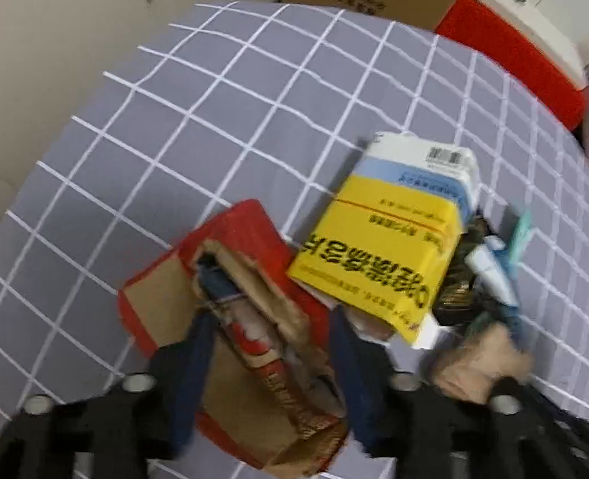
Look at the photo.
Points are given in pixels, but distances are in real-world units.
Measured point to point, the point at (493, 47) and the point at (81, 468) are 57.6 inches apart.
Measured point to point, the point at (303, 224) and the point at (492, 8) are 50.2 inches apart.
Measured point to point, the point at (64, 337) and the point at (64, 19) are 15.3 inches apart.
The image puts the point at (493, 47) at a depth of 38.5 inches.
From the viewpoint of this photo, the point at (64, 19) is 11.3 inches away.
